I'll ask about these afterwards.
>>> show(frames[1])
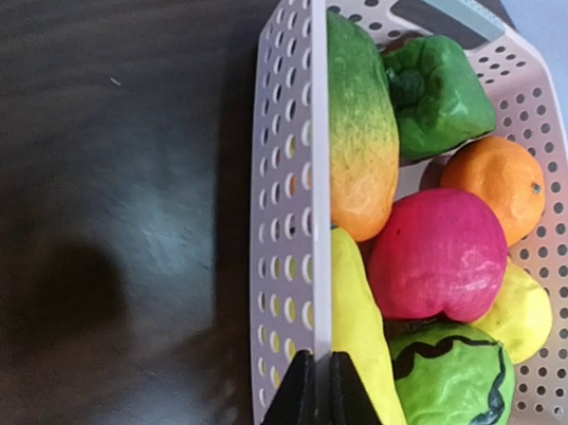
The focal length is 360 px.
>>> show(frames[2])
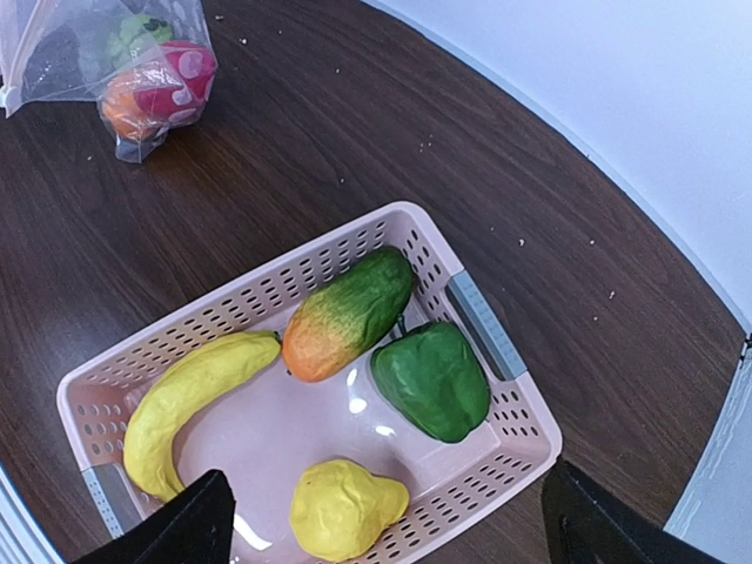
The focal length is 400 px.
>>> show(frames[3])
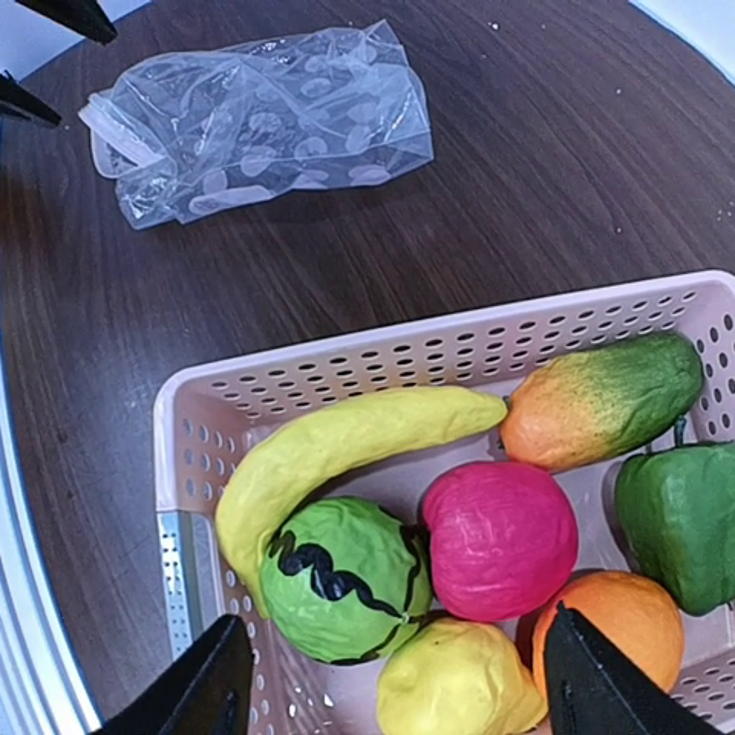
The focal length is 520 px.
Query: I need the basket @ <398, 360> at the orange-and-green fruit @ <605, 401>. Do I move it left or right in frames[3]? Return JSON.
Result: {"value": "right"}
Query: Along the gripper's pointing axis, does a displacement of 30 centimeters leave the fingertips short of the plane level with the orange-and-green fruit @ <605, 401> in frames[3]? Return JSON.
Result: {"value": false}
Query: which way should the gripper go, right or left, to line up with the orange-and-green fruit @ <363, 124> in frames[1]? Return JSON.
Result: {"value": "right"}
